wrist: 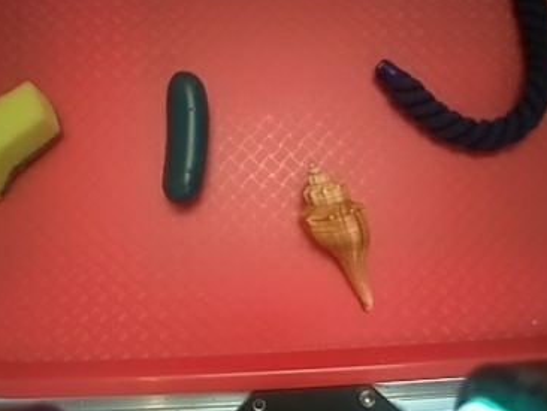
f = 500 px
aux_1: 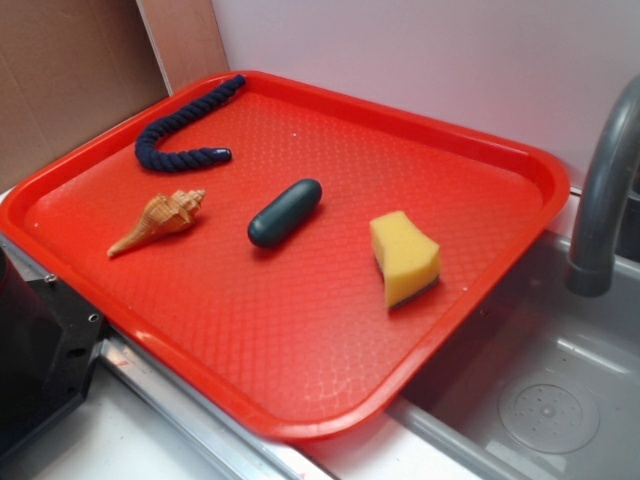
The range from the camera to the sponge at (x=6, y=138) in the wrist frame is 11.2 in.
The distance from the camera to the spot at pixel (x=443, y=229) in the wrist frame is 11.7 in.
